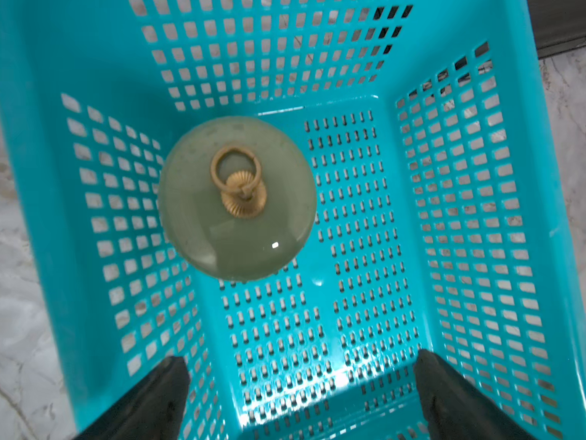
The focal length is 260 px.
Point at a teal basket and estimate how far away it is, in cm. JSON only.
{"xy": [394, 74], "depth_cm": 20.8}
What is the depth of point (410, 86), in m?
0.207
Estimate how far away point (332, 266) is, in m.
0.225
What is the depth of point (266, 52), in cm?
16.4
